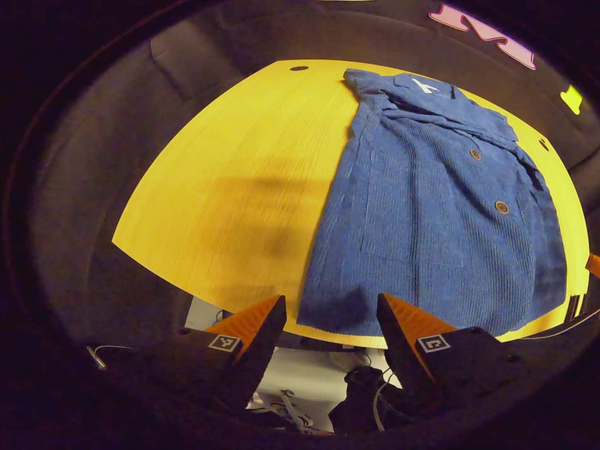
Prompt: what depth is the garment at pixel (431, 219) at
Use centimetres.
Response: 18 cm

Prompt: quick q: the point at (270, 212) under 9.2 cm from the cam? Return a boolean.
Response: false

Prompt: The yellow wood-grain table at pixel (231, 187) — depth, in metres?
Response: 0.23 m

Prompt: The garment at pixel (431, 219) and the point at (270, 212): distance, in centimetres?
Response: 17 cm

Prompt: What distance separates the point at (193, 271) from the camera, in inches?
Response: 8 in

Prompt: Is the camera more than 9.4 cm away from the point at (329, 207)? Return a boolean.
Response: true

